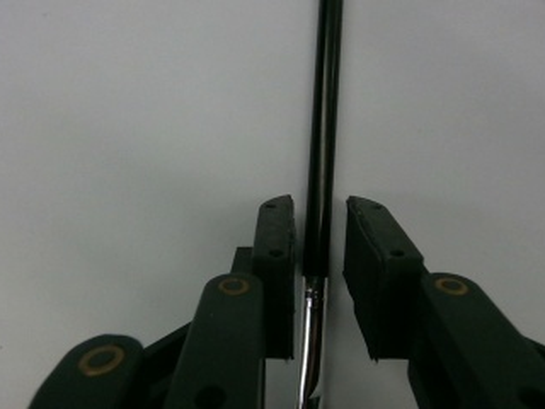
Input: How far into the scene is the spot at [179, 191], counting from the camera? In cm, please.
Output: 11.5 cm.
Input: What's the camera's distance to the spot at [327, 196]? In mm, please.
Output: 111 mm.
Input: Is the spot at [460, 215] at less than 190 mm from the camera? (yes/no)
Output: Yes.
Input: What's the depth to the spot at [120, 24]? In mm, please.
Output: 119 mm.
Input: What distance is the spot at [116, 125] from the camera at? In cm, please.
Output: 11.7 cm.
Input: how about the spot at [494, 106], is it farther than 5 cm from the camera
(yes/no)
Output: Yes.
